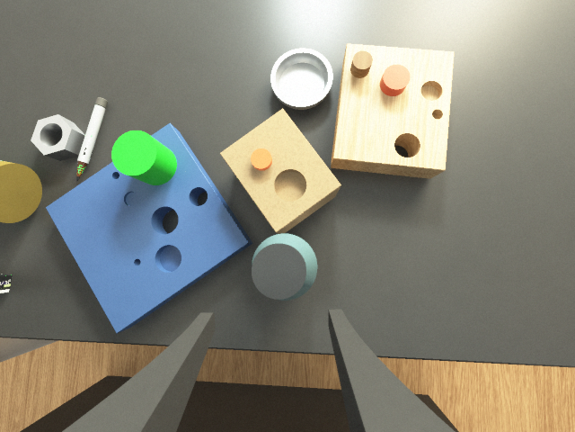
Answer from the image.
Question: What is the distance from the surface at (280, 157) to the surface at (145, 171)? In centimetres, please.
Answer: 11.4 cm

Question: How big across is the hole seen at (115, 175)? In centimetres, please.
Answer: 0.7 cm

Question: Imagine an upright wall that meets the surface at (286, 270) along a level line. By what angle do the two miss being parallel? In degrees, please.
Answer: 90°

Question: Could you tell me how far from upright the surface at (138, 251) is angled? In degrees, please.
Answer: 90°

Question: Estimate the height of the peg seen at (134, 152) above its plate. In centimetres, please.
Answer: 3.9 cm

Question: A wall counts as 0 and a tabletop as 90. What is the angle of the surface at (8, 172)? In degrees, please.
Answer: 0°

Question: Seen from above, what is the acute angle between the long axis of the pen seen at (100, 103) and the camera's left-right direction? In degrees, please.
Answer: 76°

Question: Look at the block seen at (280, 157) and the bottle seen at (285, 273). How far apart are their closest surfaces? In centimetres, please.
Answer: 0.4 cm

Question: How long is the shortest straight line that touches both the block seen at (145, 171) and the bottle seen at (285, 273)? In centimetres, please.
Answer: 1.9 cm

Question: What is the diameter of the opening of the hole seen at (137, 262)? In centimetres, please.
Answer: 0.6 cm

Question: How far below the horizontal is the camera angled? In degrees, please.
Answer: 83°

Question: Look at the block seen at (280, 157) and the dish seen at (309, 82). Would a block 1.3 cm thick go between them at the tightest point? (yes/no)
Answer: Yes

